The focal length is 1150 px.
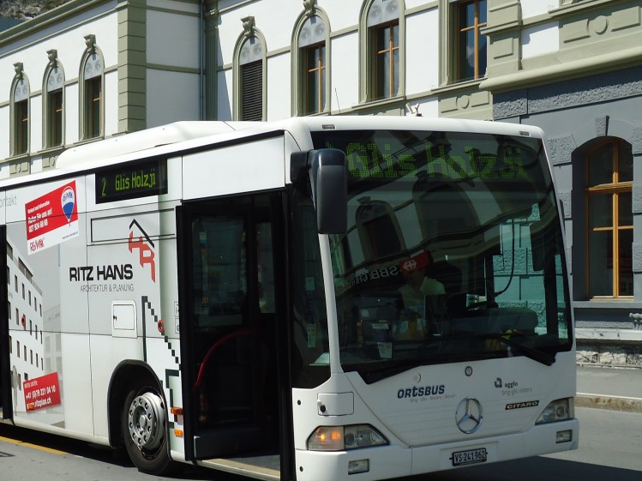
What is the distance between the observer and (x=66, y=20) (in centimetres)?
3477

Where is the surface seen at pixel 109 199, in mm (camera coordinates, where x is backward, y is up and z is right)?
(-10313, 373, -1911)

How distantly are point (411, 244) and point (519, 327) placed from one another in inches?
46.4

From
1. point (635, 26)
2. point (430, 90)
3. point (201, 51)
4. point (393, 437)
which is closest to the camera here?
point (393, 437)

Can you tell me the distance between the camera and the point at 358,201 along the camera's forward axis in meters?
8.11

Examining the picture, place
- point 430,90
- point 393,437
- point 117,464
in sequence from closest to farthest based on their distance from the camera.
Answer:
point 393,437 → point 117,464 → point 430,90

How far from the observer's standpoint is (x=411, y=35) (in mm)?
24532

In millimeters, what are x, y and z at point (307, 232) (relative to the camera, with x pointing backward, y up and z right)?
(-7974, 53, -95)

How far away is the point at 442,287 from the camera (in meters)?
8.31

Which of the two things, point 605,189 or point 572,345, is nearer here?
point 572,345

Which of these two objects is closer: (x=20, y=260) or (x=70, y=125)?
(x=20, y=260)

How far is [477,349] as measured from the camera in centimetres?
844

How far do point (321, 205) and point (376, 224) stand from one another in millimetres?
714

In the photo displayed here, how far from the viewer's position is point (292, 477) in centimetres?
804

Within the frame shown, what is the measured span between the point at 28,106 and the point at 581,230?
22079mm

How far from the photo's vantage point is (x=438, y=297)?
27.2ft

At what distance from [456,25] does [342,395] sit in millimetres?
16990

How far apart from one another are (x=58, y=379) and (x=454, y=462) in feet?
15.0

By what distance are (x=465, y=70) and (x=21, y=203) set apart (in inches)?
535

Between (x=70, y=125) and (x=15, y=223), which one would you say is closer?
(x=15, y=223)

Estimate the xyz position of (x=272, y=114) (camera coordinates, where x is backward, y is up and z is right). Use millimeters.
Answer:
(-28912, 3154, -1227)

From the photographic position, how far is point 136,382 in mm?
10090

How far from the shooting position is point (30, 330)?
11.7 meters
